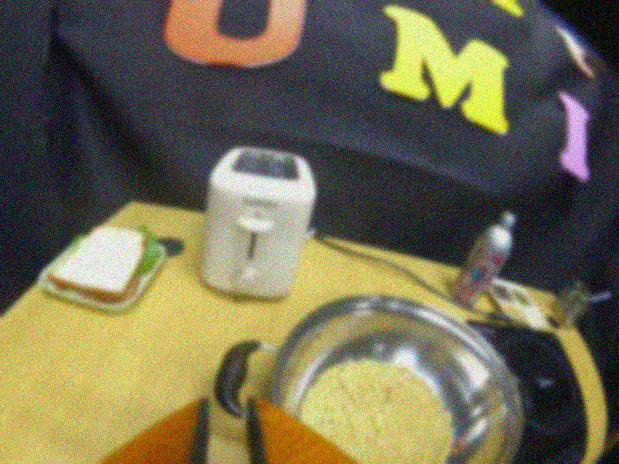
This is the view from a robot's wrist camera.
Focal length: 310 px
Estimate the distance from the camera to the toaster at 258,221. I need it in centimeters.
31.4 centimetres
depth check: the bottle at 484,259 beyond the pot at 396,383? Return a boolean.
true
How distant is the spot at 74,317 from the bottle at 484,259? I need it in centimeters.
58.6 centimetres
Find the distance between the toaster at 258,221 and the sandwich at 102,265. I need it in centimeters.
19.0 centimetres
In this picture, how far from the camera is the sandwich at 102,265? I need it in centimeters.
28.8 centimetres
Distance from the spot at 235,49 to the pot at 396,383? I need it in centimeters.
66.3 centimetres
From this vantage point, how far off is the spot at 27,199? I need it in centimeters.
41.3 centimetres
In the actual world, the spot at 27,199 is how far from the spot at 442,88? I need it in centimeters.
92.7 centimetres
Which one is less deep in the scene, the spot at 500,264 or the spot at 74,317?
the spot at 74,317
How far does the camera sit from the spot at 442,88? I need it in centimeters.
58.2 centimetres
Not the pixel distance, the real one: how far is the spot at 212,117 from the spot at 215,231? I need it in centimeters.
35.3 centimetres
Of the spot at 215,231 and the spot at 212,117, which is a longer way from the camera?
the spot at 212,117
